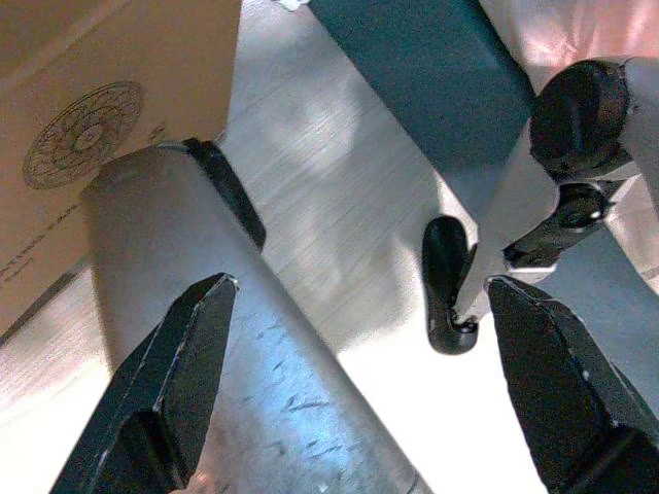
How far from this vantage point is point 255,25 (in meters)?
0.60

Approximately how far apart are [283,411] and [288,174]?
1.577ft

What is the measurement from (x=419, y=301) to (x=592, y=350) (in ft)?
1.79

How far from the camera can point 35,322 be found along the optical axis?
463 millimetres

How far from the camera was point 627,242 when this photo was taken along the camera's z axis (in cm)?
44.4

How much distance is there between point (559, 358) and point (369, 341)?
513 millimetres

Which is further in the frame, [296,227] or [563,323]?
[296,227]

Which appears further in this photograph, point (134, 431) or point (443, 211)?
point (443, 211)

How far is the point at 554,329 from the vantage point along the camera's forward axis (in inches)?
3.22

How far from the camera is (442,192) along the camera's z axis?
64.9 cm

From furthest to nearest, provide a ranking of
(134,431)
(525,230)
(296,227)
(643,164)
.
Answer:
(296,227) → (525,230) → (643,164) → (134,431)

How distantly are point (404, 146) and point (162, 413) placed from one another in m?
0.62

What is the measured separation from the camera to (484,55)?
444 mm

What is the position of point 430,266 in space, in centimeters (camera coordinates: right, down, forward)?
(14.6, 3.1, 61.6)

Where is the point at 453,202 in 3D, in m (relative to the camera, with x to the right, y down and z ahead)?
(0.190, -0.067, 0.653)

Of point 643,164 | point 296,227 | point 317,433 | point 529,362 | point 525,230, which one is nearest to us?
point 529,362

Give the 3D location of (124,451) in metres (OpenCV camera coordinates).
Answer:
(-0.032, 0.032, 0.064)

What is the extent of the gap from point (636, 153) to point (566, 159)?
0.170ft

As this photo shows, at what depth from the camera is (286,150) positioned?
1.896 feet

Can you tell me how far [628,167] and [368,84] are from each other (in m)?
0.41

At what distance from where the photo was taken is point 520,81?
0.43 m

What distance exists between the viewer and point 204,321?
88mm

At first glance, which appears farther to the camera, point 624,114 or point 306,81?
point 306,81
